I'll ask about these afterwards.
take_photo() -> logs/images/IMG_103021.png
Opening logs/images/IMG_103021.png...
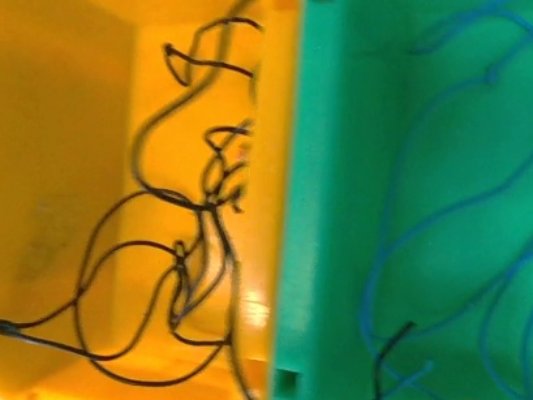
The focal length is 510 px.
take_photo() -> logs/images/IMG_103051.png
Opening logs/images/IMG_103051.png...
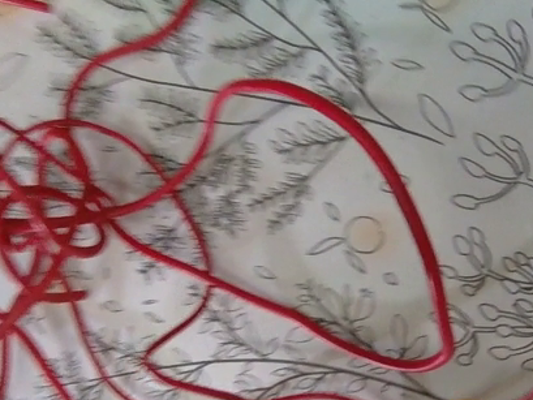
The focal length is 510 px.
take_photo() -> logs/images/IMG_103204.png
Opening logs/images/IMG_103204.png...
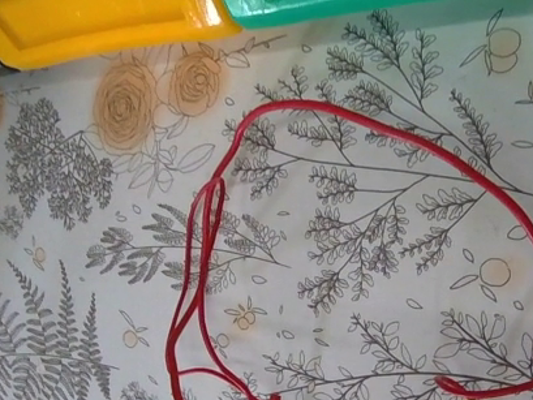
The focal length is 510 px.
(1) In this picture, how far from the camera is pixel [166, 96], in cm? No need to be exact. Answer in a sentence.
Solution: Pixel [166, 96] lies at roughly 22 cm from the camera.
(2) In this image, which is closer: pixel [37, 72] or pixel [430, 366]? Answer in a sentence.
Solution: Depth-wise, of pixel [37, 72] and pixel [430, 366], the nearer is pixel [430, 366].
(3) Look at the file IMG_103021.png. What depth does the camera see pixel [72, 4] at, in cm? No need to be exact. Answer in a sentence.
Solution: The distance between the lens and pixel [72, 4] is 20 cm.
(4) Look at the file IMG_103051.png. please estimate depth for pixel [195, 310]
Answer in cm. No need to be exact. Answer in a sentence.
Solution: The estimated depth of pixel [195, 310] from the camera is 14 cm.
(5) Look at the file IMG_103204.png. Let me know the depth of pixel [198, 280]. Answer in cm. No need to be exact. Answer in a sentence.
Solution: The depth at pixel [198, 280] is 21 cm.
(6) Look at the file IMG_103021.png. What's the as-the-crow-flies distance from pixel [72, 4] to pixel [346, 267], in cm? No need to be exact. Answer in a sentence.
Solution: As the crow flies, pixel [72, 4] to pixel [346, 267] is 14 cm.
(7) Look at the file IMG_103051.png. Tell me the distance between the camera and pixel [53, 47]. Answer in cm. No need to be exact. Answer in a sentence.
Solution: The camera is separated from pixel [53, 47] by 16 cm.
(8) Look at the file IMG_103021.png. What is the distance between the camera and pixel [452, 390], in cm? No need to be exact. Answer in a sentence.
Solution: Pixel [452, 390] has a depth from the camera of 17 cm.
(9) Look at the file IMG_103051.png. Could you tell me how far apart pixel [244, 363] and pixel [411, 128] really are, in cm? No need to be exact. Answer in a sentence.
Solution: In the real scene, pixel [244, 363] and pixel [411, 128] are separated by 7 cm, point to point.
